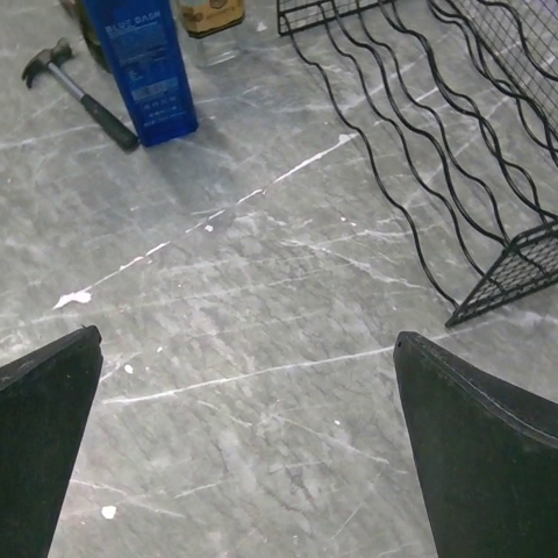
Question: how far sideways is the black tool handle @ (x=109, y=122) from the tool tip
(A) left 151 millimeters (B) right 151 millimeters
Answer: A

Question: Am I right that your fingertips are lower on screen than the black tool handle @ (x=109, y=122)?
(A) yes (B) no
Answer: A

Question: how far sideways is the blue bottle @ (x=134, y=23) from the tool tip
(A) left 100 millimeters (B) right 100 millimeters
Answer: A

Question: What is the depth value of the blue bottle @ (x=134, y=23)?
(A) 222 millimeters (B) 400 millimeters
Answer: B

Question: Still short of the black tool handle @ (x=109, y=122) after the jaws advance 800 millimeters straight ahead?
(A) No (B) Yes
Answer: A

